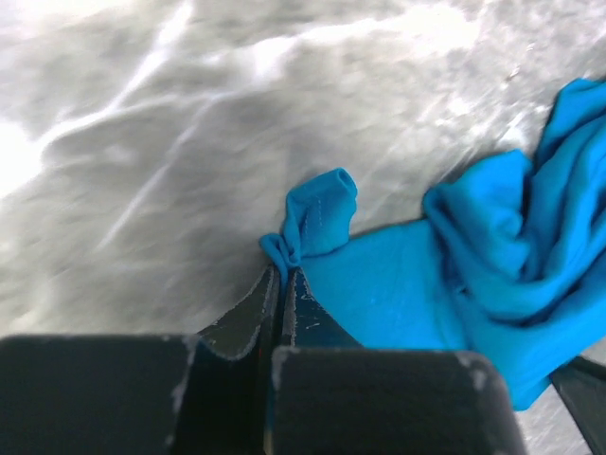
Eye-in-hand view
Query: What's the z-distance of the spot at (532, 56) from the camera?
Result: around 17.2 cm
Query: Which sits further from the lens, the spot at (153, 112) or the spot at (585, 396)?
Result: the spot at (585, 396)
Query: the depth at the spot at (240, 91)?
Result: around 11.9 cm
